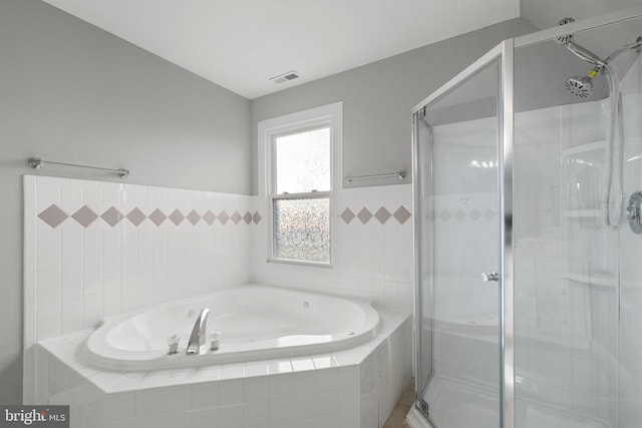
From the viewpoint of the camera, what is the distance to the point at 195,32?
2029mm

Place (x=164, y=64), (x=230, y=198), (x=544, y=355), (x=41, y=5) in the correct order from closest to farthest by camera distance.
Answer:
(x=544, y=355) < (x=41, y=5) < (x=164, y=64) < (x=230, y=198)

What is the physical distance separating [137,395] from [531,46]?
7.03ft

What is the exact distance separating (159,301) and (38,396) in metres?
0.80

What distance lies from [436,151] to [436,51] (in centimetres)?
91

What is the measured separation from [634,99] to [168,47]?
276 centimetres

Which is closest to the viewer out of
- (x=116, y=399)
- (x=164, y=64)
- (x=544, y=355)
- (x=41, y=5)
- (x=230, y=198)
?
(x=116, y=399)

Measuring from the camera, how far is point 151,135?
225 cm

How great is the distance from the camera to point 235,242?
2926mm

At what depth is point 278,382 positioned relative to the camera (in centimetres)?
135

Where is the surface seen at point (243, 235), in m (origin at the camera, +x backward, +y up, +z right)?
(-3.03, -0.22, -0.81)

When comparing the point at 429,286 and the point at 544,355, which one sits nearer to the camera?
the point at 544,355

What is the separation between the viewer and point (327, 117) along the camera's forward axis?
8.76ft

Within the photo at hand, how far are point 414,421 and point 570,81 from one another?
6.30 ft

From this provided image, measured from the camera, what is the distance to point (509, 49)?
114 cm

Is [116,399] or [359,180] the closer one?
[116,399]

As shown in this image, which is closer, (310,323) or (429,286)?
(429,286)

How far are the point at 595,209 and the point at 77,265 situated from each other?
2.85 m

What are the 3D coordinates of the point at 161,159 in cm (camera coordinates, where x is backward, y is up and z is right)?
(-231, 43, -127)

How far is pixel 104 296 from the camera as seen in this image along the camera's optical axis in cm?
196

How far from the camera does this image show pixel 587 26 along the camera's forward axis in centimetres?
104

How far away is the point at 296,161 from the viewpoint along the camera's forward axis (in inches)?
116

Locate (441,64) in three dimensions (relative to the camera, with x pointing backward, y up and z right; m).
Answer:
(-2.14, 1.10, 0.89)
